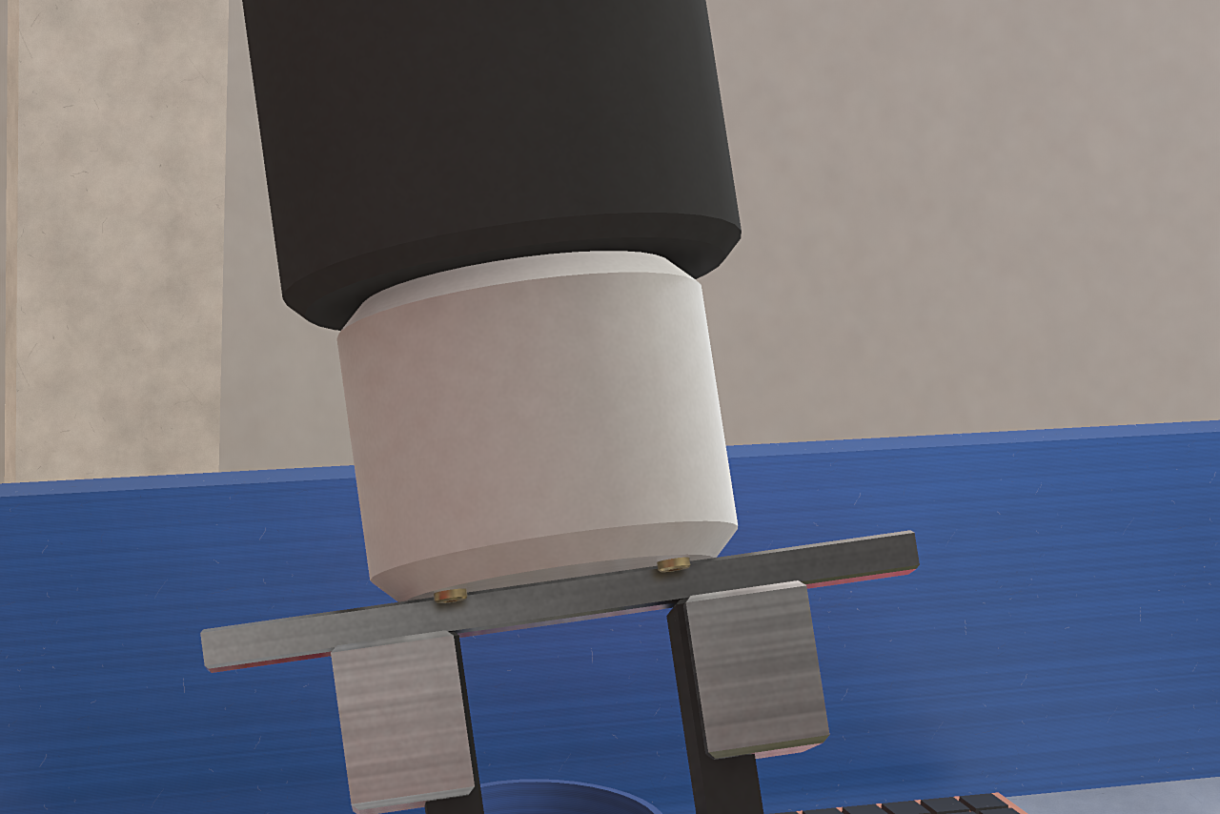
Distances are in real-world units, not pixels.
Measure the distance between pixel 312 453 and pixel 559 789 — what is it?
287.4cm

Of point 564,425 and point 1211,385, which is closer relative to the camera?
point 564,425

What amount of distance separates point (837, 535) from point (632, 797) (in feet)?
0.997

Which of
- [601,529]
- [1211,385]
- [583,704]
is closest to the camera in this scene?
[601,529]

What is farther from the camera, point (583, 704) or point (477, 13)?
point (583, 704)

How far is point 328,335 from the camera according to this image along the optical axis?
4067 millimetres

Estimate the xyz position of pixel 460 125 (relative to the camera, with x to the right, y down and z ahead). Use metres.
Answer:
(-0.022, -0.041, 0.508)

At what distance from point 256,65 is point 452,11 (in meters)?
0.041

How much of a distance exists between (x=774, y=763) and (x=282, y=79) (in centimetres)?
104.1

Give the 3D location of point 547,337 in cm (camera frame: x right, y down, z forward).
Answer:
(-0.9, -1.0, 51.2)

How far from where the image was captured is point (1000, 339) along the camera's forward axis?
3543 millimetres

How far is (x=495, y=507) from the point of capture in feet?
1.669

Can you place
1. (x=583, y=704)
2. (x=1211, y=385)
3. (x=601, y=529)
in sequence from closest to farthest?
(x=601, y=529) < (x=583, y=704) < (x=1211, y=385)

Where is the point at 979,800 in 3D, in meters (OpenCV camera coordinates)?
(0.162, 0.173, 1.532)

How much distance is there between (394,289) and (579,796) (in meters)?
0.750

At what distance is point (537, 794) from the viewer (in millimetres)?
1258

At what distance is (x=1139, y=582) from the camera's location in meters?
1.588

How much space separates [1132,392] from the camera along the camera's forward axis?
11.365ft

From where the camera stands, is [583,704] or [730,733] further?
[583,704]

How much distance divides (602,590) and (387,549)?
3.4 centimetres

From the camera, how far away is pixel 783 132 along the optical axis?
3.654 meters

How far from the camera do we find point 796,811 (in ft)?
4.943

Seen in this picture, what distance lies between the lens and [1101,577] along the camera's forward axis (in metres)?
1.580
